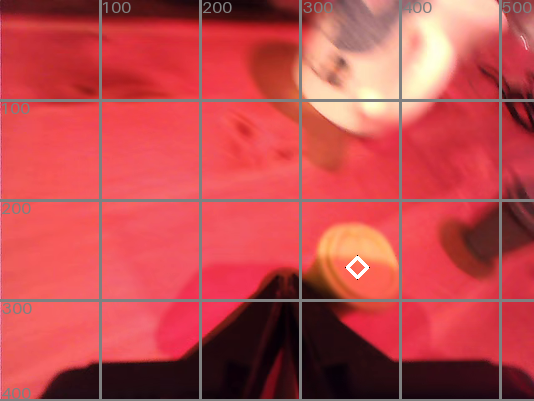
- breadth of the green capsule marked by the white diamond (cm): 2.8
